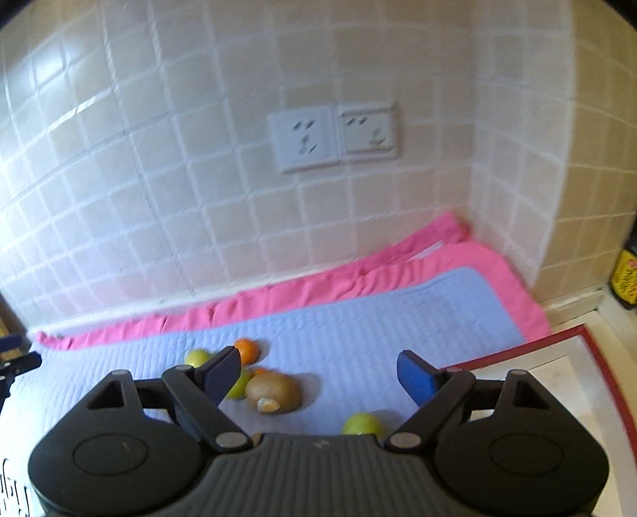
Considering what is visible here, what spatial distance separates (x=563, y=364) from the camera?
0.966 feet

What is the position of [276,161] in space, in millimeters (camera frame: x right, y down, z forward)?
(-62, -170, 391)

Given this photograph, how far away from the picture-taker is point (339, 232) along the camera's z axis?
47.9cm

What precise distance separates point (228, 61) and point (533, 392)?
42.8 cm

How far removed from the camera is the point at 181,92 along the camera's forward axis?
303 mm

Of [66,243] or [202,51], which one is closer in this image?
[202,51]

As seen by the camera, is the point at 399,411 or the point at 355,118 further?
the point at 355,118

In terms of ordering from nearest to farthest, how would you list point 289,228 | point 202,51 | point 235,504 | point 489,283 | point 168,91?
point 235,504 → point 202,51 → point 168,91 → point 489,283 → point 289,228

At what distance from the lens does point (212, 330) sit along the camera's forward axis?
46.2cm

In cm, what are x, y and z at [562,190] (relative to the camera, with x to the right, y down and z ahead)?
(28.3, -10.8, 24.9)

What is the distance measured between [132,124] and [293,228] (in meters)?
0.302

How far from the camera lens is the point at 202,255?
470 millimetres

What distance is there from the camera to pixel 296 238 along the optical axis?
1.561ft

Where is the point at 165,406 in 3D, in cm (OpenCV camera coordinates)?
(-4.9, 3.9, 7.9)

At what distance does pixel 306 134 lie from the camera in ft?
1.205

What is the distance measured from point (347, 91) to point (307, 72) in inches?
2.35

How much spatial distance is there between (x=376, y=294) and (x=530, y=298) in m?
0.243

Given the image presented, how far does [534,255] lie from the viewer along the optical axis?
0.326 m

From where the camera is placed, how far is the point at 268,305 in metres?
0.478

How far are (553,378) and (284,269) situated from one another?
458mm

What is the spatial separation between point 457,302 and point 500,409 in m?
0.402

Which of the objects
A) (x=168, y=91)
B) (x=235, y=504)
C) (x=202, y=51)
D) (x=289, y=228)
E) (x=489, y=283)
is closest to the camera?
(x=235, y=504)
